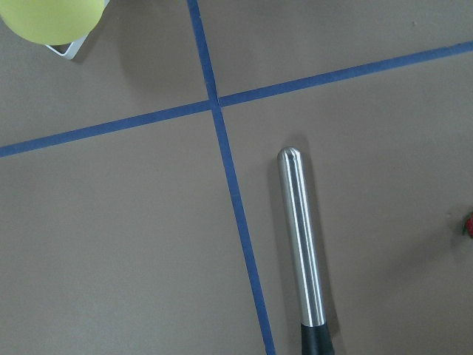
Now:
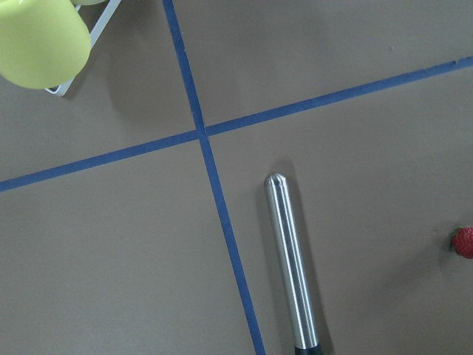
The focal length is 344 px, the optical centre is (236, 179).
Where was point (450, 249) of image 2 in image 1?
[463, 232]
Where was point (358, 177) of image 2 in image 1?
[373, 156]
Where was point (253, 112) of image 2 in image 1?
[269, 84]
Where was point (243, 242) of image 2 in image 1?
[253, 217]
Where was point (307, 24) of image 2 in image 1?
out of view
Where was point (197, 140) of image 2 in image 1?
[209, 111]
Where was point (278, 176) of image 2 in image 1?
[293, 150]
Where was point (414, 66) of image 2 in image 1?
[436, 43]
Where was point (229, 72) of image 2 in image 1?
[245, 41]
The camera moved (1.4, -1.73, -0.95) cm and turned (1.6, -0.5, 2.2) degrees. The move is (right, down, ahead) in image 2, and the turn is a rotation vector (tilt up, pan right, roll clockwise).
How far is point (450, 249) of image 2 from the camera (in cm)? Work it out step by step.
In image 1: (463, 232)
Lens distortion: small
With the camera's turn undone = (463, 232) rotated by (-1.6, 0.5, -2.2) degrees = (470, 233)
Parallax in x = 470 − 450 = 20 px
Pixels from centre = 470 − 236 = 234 px
Depth = (focal length × move right − pixels from centre × move ahead) / parallax = (344 × 1.4 − 234 × (-0.95)) / 20 = (481.6 − (-222.3)) / 20 = 703.9 / 20 = 35.2 cm
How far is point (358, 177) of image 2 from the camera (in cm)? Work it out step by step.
In image 1: (373, 156)
Lens distortion: small
With the camera's turn undone = (373, 156) rotated by (-1.6, 0.5, -2.2) degrees = (375, 160)
Parallax in x = 375 − 358 = 17 px
Pixels from centre = 375 − 236 = 139 px
Depth = (focal length × move right − pixels from centre × move ahead) / parallax = (344 × 1.4 − 139 × (-0.95)) / 17 = (481.6 − (-132.05)) / 17 = 613.65 / 17 = 36.1 cm
